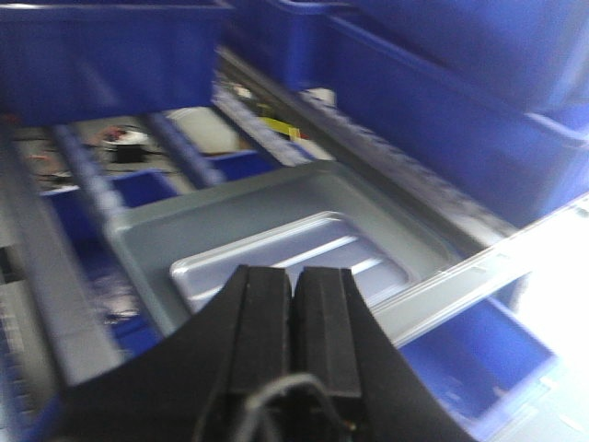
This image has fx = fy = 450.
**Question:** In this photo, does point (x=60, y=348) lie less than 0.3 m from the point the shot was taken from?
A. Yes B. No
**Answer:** B. No

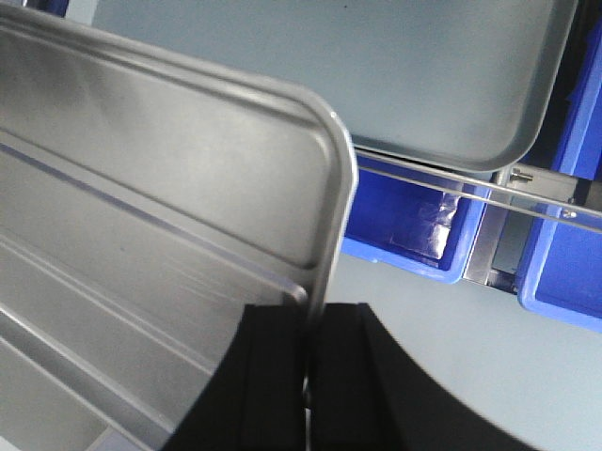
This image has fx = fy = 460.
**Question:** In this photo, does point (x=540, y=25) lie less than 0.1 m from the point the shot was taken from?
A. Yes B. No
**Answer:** B. No

